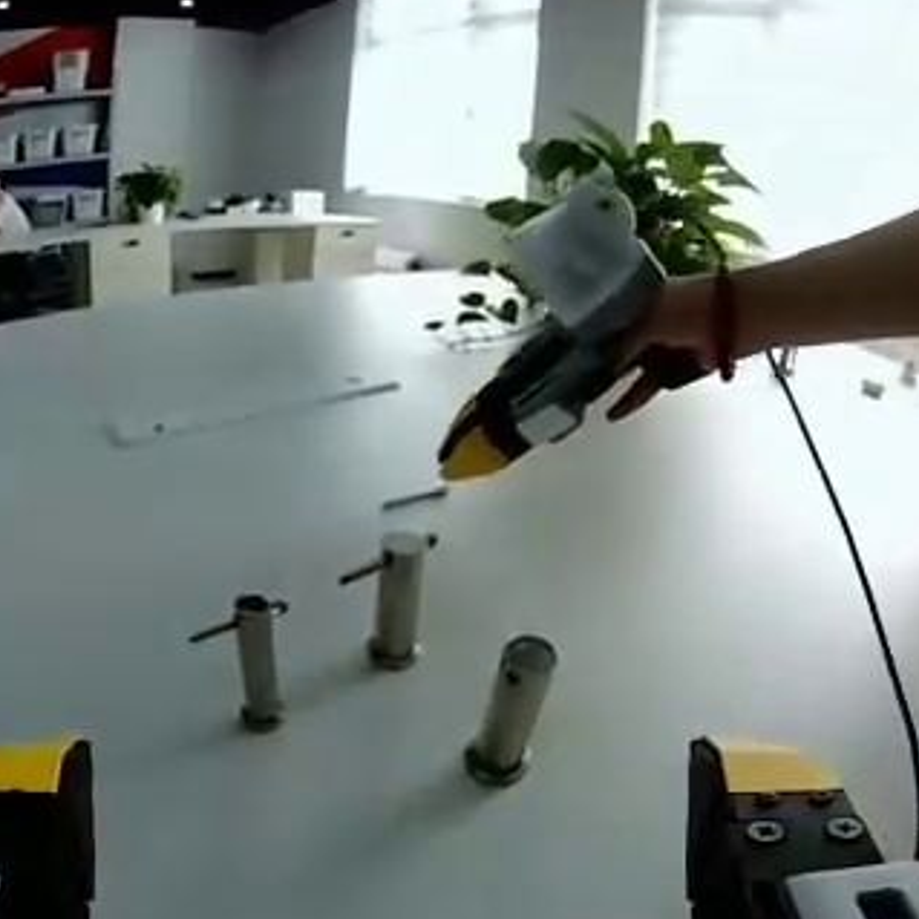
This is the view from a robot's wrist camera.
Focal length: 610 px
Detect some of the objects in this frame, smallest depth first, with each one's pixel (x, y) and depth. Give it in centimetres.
metal cylinder: [254, 615]; 21.3 cm
metal cylinder: [496, 756]; 21.8 cm
metal cylinder: [393, 643]; 27.6 cm
green potted plant: [675, 188]; 73.1 cm
green potted plant: [151, 191]; 301.3 cm
white storage bin: [67, 67]; 386.4 cm
white storage bin: [84, 205]; 445.2 cm

